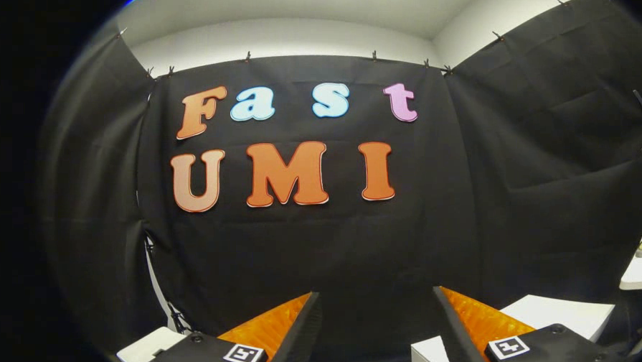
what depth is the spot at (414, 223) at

about 115.2 centimetres

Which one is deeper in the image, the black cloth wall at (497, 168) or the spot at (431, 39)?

the spot at (431, 39)

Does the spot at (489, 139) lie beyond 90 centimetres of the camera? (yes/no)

yes

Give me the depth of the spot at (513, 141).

about 98.4 centimetres

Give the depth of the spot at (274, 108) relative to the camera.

about 118.7 centimetres

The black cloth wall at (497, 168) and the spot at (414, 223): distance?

about 64.7 centimetres

